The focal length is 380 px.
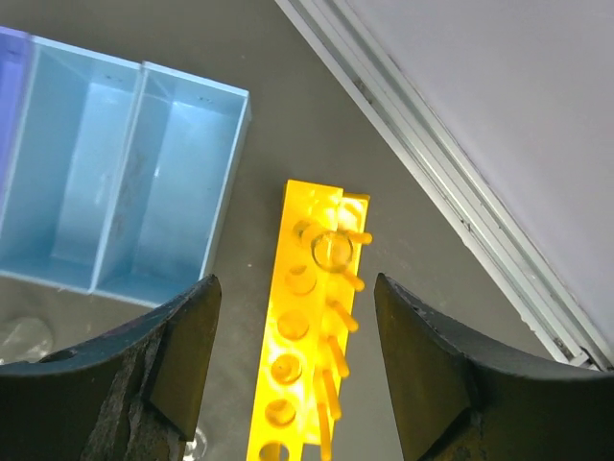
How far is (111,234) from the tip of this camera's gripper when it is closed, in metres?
0.18

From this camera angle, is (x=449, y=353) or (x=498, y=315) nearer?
(x=449, y=353)

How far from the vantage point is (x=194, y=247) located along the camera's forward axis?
1.114ft

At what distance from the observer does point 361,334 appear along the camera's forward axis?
358 mm

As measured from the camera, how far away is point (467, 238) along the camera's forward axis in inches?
14.46

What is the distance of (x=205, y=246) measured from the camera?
0.34 metres

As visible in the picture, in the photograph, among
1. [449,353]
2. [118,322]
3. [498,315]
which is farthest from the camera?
[498,315]

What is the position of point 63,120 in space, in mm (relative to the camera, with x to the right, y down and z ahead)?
(-198, -92, 303)

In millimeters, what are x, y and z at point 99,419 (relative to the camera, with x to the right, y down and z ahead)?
(-34, 30, 61)

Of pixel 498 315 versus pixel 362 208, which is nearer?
pixel 362 208

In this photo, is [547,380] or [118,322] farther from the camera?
[118,322]

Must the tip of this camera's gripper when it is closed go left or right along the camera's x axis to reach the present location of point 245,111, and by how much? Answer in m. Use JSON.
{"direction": "left", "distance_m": 0.043}

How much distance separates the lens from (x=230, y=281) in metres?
0.35

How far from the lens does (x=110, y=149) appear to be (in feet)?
1.09

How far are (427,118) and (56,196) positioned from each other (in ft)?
1.16

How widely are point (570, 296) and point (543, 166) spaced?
191 mm

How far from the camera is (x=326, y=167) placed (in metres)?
0.35

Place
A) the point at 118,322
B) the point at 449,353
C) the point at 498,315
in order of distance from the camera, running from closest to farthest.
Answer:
the point at 449,353
the point at 118,322
the point at 498,315

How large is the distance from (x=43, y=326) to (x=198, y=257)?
0.505 ft

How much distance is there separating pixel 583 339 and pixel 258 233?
14.53 inches

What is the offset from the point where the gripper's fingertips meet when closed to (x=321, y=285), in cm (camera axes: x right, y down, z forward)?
(1.4, 1.6, 11.0)

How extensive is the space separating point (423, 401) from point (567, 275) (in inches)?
15.70

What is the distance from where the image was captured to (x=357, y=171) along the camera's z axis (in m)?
0.35

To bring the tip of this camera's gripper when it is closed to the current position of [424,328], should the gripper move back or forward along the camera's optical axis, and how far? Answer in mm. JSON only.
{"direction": "back", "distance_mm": 57}

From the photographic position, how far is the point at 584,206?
11.83 inches

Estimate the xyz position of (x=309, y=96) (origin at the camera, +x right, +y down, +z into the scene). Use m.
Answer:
(0.002, -0.126, 0.345)

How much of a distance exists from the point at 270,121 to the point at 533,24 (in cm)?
21.0
